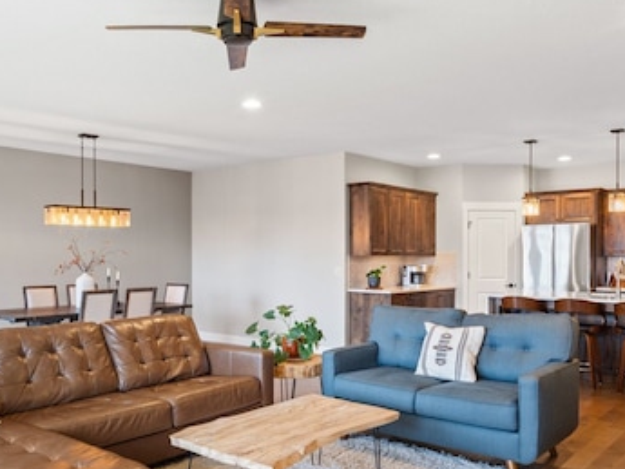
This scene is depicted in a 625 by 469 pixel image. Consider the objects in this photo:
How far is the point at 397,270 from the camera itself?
907cm

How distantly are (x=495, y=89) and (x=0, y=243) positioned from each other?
239 inches

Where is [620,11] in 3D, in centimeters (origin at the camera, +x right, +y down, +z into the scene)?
(166, -121, 338)

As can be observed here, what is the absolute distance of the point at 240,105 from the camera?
5.39 m

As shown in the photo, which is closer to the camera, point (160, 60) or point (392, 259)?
point (160, 60)

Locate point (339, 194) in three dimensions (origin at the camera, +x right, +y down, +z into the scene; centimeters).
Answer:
(35, -53, 798)

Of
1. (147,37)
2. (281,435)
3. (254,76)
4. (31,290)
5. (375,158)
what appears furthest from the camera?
(375,158)

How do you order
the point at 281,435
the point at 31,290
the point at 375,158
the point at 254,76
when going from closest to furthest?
the point at 281,435 < the point at 254,76 < the point at 31,290 < the point at 375,158

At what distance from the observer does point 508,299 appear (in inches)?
274

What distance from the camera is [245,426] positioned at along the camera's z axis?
3.17 metres

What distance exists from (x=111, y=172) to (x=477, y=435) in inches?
263

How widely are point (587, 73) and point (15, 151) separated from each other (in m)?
6.59

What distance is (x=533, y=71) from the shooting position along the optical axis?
4.48 m

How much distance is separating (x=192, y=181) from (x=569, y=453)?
23.6 ft

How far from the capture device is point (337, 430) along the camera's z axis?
314 centimetres

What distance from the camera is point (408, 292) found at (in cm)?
823

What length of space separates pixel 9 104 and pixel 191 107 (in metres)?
1.61

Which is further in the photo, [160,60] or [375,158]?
[375,158]

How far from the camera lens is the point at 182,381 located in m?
4.28

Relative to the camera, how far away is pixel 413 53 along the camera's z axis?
405 centimetres

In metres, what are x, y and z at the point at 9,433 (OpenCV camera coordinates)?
(-1.51, 0.99, 2.90)

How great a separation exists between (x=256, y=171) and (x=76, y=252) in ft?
9.26

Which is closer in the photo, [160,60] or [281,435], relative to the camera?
[281,435]
